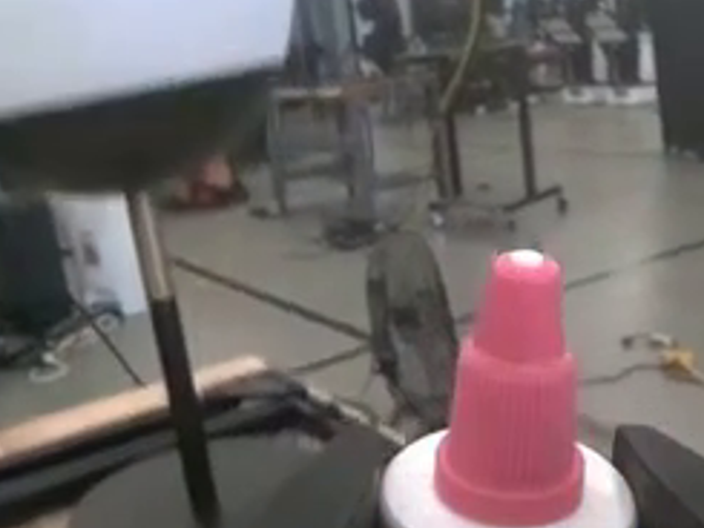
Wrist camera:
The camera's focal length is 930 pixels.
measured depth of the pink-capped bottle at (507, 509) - 0.1 m
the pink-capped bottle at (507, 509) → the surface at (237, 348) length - 3.5 m
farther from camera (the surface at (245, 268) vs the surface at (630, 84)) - The surface at (630, 84)
